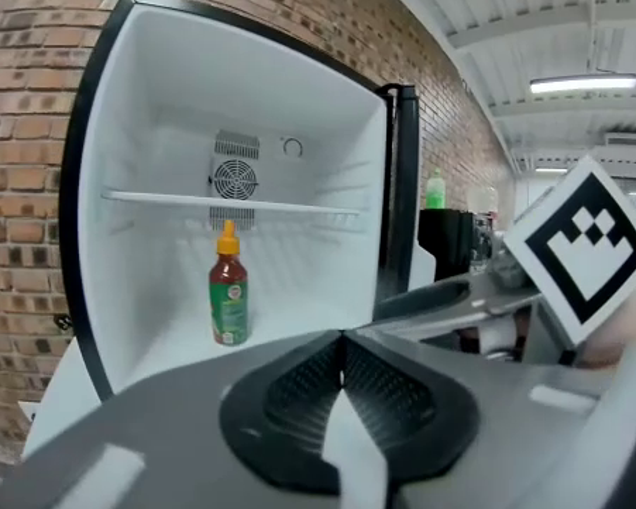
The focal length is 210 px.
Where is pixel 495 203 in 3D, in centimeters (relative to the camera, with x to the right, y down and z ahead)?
(136.1, -35.9, 128.6)

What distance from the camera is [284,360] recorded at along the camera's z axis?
8.2cm

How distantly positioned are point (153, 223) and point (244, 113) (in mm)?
261

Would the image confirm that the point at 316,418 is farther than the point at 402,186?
No

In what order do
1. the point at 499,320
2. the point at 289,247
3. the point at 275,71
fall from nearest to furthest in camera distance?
the point at 499,320, the point at 275,71, the point at 289,247

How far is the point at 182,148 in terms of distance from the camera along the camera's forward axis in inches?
12.51

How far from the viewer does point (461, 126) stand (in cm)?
139.4

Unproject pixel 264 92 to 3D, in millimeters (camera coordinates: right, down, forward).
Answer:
(-89, -252, 275)

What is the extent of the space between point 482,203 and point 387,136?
150.7cm

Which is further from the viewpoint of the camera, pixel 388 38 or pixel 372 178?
pixel 388 38

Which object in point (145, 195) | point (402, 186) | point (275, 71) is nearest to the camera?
point (145, 195)

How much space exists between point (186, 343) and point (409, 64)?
5.023 feet

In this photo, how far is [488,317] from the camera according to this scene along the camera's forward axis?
9.2cm

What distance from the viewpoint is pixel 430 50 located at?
38.49 inches

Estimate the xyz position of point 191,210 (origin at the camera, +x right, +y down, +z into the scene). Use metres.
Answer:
(-0.233, -0.075, 0.355)

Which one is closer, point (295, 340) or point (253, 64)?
point (295, 340)

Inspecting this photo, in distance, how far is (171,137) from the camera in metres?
0.301

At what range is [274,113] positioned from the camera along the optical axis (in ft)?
1.124

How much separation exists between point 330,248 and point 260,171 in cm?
21.5

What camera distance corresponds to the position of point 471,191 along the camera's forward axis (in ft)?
4.487

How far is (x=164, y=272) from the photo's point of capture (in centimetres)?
34.7

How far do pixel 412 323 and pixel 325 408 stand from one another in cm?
7.1

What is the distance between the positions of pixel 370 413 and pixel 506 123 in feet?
14.556
